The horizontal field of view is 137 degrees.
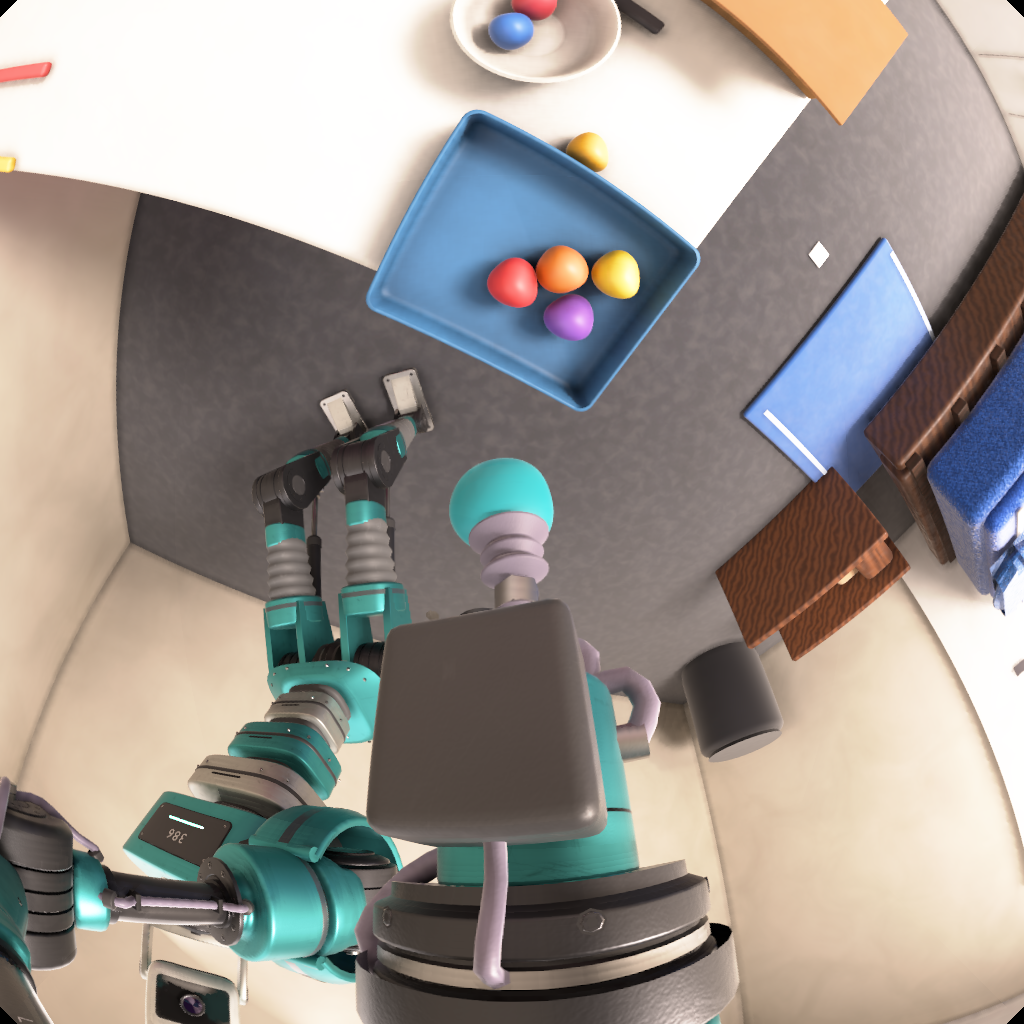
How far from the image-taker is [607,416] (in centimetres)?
120.5

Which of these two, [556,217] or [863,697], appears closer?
[556,217]

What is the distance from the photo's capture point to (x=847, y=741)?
1561 millimetres

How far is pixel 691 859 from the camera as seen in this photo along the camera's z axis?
1766 mm

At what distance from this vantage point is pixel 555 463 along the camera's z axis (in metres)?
1.307

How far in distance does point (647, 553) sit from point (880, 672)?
1.580 meters

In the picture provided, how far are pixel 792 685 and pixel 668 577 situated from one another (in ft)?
4.282

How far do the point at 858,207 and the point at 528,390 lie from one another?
46.58 inches

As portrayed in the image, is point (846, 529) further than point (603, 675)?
Yes

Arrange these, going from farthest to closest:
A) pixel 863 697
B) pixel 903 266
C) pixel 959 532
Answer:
pixel 863 697 > pixel 959 532 > pixel 903 266

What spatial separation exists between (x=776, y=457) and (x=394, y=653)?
1595 mm

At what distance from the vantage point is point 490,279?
254 millimetres

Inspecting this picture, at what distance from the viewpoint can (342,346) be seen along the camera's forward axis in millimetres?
1018

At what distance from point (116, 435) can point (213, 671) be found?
3.265 feet

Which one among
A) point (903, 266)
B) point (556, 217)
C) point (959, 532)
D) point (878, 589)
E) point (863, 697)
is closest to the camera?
point (556, 217)

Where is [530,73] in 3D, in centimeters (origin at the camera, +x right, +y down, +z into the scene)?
(1.1, -27.1, 16.6)

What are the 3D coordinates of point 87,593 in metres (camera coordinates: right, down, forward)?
(-1.713, 0.329, 1.103)

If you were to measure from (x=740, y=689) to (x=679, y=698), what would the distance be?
2.613ft

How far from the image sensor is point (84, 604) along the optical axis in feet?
3.562

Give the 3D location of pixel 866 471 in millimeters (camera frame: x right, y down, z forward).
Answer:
(1459, -167, 1339)

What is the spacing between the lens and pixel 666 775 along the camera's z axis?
7.125ft

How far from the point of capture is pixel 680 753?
2.357m

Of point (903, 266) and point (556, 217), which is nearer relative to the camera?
point (556, 217)
